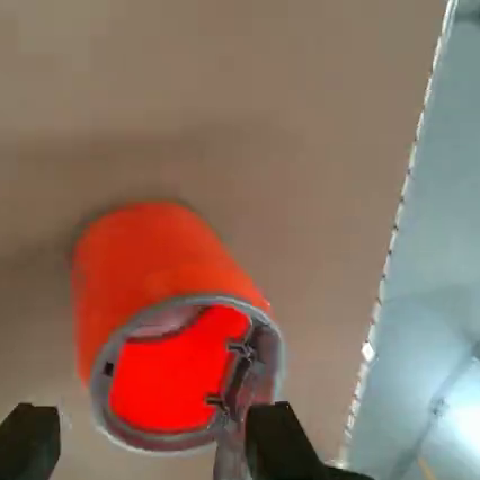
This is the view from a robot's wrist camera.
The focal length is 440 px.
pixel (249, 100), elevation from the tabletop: 0 millimeters
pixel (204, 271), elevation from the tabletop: 174 millimeters
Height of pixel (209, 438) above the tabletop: 202 millimeters
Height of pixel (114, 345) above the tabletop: 200 millimeters
